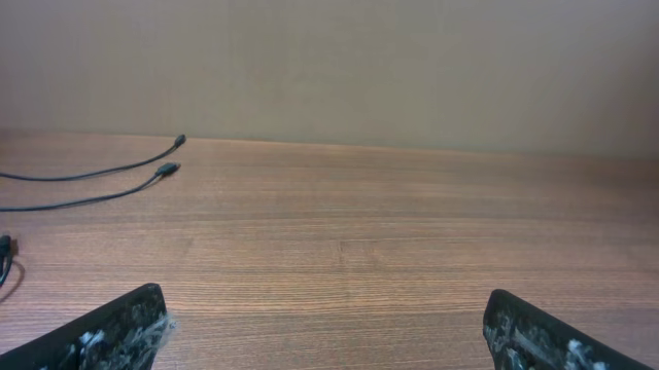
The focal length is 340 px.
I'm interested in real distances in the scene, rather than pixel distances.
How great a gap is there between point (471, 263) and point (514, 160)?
1.201 ft

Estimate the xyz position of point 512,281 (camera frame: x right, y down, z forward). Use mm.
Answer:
(197, 103, 358)

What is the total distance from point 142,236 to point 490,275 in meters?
0.38

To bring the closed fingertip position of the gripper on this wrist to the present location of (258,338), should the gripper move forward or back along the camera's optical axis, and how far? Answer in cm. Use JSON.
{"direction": "forward", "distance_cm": 17.6}

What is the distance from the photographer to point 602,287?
36.5cm

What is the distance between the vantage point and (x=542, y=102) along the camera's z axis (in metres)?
0.64

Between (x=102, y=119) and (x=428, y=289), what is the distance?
58.4cm

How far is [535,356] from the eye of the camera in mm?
75

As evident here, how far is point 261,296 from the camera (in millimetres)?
308

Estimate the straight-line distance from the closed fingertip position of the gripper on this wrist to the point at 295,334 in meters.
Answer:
0.20

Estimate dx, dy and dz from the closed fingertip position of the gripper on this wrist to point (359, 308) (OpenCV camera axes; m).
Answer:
(0.028, 0.079, 0.212)

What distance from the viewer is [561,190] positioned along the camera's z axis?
0.56 m

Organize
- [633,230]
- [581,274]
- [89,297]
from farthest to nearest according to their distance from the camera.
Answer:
[633,230] → [581,274] → [89,297]

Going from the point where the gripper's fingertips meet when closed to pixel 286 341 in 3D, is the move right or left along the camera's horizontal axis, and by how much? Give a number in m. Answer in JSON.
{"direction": "left", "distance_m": 0.034}

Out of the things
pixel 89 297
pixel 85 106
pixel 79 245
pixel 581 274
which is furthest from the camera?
pixel 85 106

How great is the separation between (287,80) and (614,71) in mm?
613

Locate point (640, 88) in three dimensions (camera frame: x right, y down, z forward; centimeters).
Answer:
(61.0, -19.1, 64.9)

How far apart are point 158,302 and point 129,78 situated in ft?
1.87

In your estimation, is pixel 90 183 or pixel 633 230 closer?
pixel 90 183

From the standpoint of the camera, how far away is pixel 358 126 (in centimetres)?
63.0

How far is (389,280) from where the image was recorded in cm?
34.3

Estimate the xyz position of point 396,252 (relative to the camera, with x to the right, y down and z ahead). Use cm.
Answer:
(7.6, 7.5, 38.1)

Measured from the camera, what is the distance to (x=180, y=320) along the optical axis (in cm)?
27.7

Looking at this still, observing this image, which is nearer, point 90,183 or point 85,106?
point 90,183

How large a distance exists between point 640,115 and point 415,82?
1.624ft

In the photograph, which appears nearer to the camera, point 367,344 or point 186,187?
point 367,344

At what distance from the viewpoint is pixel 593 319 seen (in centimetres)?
32.5
